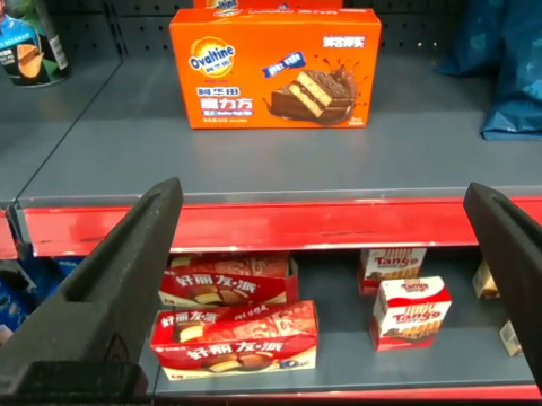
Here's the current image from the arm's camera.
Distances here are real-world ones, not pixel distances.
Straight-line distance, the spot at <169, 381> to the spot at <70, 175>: 16.9 inches.
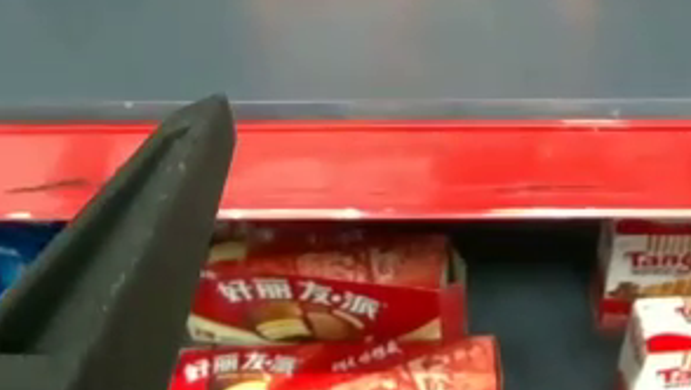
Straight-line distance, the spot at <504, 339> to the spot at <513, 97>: 17.4 inches.
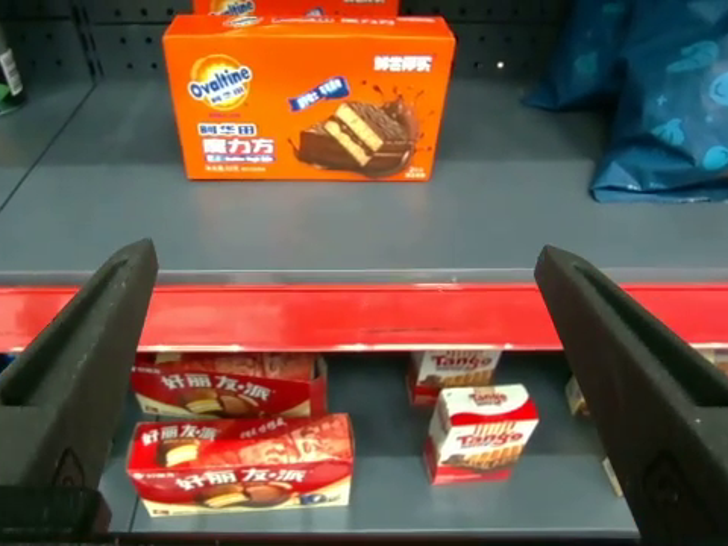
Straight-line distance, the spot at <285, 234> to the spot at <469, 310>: 5.1 inches.
